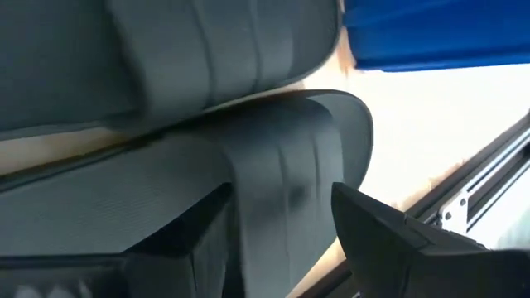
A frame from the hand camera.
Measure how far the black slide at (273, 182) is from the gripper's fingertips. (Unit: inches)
around 0.3in
